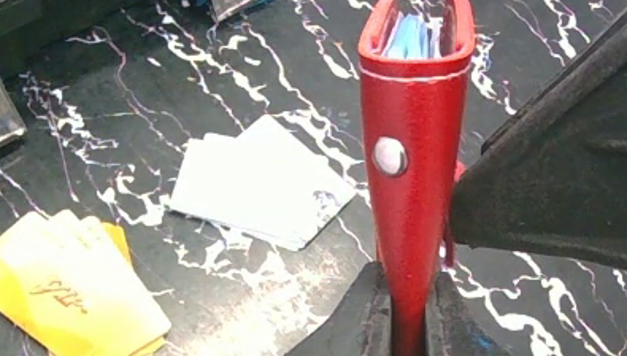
Q1. Figure out whether the spot at pixel (257,178) or the spot at pixel (462,188) is nearer the camera.
A1. The spot at pixel (462,188)

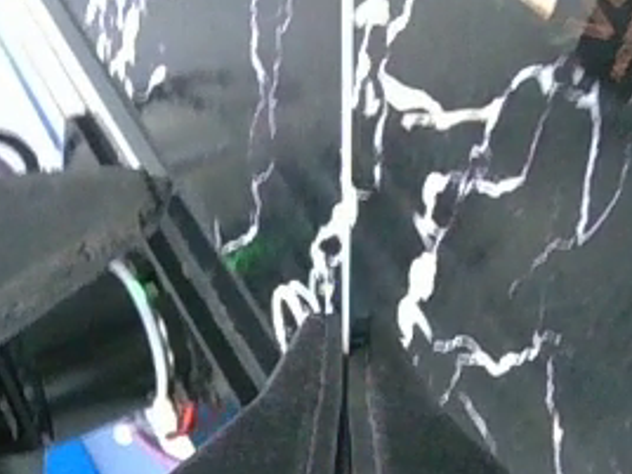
Q2. Figure out whether the spot at pixel (241,258) or the spot at pixel (543,234) is nearer the camera.
A2. The spot at pixel (543,234)

